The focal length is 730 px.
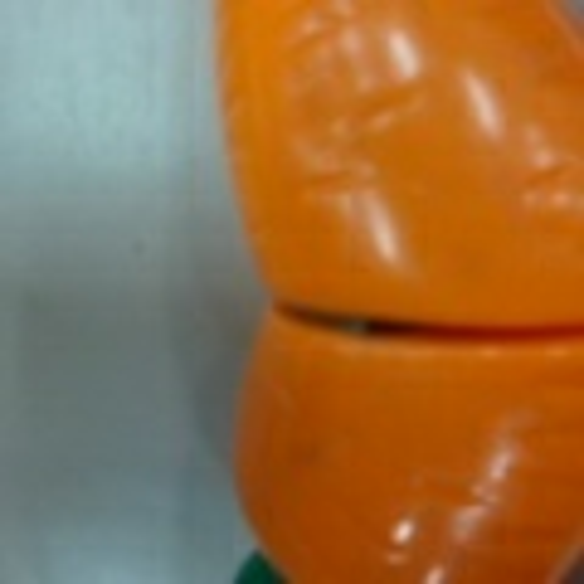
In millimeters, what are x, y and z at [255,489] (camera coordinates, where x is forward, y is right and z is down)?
(63, -5, 15)

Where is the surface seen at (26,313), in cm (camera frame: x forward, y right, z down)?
(8.3, -3.2, 0.0)

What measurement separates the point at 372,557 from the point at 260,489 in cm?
1.1

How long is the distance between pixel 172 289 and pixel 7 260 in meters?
0.018

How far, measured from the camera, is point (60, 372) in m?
0.085

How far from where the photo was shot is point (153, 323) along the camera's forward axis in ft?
0.273

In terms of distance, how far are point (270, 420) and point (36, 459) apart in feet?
0.136

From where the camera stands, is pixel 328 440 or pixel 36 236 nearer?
pixel 328 440

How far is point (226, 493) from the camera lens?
0.090 m

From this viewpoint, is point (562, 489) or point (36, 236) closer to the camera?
point (562, 489)

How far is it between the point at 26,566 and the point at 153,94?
0.059m

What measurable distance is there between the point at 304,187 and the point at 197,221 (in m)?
0.030

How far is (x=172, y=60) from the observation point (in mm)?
76

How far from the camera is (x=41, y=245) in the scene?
8.1 centimetres

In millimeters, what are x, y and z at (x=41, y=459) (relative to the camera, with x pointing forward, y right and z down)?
(89, -33, 17)

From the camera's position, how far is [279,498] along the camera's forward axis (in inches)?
2.37

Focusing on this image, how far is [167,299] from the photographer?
82mm

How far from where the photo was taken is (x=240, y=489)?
0.066 meters

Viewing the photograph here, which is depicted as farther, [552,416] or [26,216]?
[26,216]

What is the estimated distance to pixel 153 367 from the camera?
0.085m
